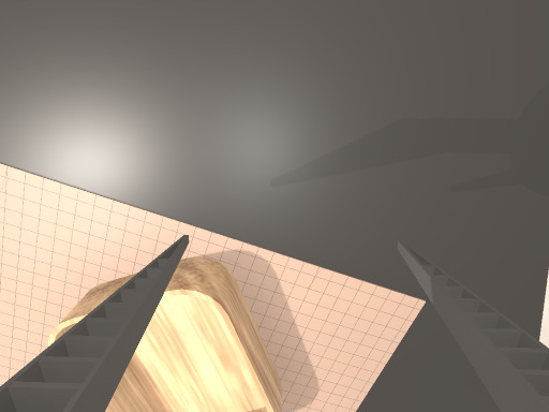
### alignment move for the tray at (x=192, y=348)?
Left: 7.6 centimetres and down: 12.3 centimetres

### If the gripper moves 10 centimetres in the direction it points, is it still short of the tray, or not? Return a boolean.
False

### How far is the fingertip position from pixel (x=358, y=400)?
About 20.2 centimetres

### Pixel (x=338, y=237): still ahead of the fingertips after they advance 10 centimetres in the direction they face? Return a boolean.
False

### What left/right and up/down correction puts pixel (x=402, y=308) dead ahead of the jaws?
Right: 8.8 centimetres and down: 8.5 centimetres

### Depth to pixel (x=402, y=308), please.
About 24.6 centimetres

